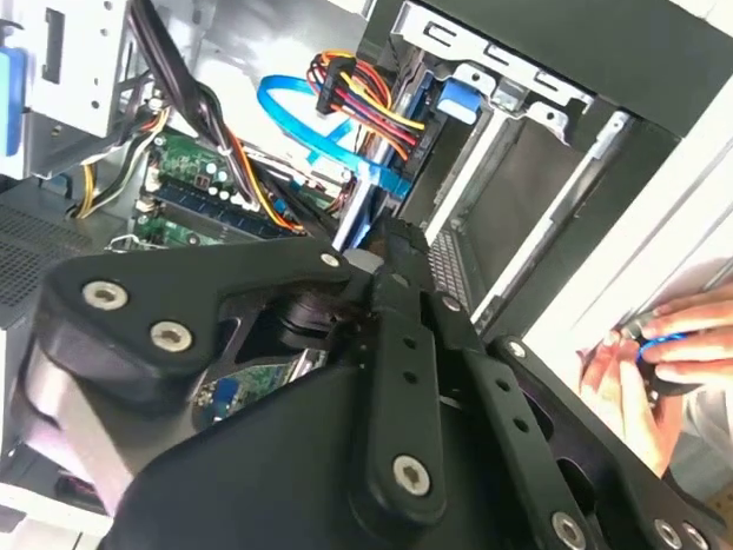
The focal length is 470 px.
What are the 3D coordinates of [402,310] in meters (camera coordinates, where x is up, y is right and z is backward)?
(-0.008, 0.008, -0.106)

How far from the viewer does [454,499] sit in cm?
7.0

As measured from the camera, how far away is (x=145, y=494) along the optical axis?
52 millimetres

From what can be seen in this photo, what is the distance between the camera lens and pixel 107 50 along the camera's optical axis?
7.30 inches

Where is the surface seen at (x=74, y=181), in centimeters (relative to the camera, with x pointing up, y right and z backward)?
(7.7, -24.0, -38.0)

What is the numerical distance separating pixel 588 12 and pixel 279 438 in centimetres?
17.4

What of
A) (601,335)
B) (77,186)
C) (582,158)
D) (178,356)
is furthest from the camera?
(601,335)

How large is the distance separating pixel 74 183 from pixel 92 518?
0.266 metres

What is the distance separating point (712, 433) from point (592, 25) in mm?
684

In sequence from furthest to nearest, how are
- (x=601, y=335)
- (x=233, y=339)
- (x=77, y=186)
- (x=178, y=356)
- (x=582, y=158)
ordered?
(x=601, y=335), (x=77, y=186), (x=582, y=158), (x=233, y=339), (x=178, y=356)

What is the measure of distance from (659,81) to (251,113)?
0.899ft

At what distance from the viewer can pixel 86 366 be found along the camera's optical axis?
0.212 feet

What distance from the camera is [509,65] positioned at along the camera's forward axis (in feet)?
0.574

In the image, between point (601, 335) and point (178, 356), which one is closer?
point (178, 356)

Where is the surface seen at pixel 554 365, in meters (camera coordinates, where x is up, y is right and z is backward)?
(-0.091, 0.188, -0.467)

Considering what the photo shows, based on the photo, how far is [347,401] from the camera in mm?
79

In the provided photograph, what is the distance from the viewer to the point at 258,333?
105 mm

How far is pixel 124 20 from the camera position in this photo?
0.181 metres

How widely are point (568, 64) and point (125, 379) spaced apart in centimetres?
17.7

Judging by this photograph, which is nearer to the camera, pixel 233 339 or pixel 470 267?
pixel 233 339

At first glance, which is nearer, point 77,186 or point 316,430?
point 316,430

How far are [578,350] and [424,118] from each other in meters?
0.341

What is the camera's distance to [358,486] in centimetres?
6.1
